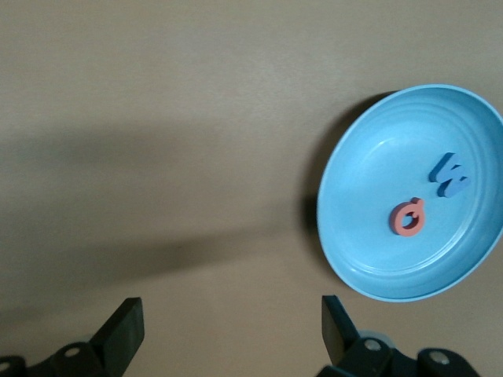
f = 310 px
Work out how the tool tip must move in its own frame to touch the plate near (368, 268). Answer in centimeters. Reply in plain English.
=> In the gripper's own frame, the offset from the fingertips to the plate near (368, 268) is 12.5 cm right, 3.2 cm down and 12.7 cm forward.
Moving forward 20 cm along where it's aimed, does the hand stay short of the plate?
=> No.
